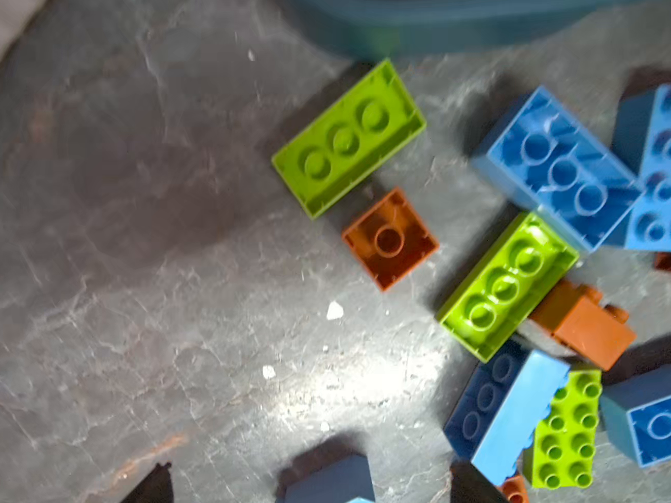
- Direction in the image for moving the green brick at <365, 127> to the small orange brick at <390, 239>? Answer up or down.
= down
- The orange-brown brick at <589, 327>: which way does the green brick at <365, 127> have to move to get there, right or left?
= right
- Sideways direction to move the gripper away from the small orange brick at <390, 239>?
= left
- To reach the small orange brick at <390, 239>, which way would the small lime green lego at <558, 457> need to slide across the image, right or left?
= left
